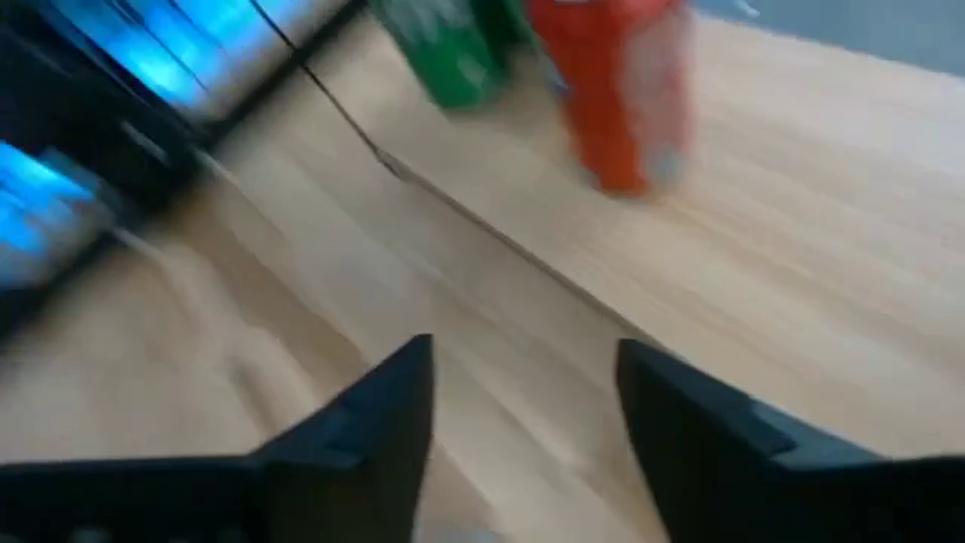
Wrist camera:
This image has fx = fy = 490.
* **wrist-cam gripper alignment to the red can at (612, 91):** Right 4 cm, then up 5 cm.
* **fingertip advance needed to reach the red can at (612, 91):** 12 cm.
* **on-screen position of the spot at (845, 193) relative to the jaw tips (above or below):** Above.
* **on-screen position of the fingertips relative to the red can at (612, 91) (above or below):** Below.
